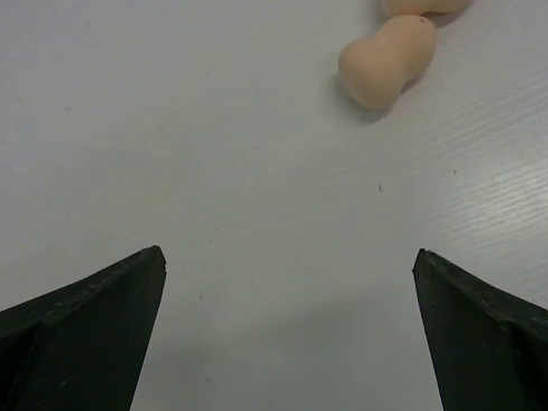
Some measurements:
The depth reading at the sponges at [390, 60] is 218 millimetres.
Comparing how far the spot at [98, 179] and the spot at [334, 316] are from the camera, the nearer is the spot at [334, 316].
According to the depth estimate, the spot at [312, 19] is 269 millimetres from the camera.
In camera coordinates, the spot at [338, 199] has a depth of 248 millimetres.
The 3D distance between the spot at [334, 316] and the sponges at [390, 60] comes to 139 millimetres.
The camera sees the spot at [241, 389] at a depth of 249 millimetres.
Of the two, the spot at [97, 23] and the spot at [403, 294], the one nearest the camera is the spot at [403, 294].
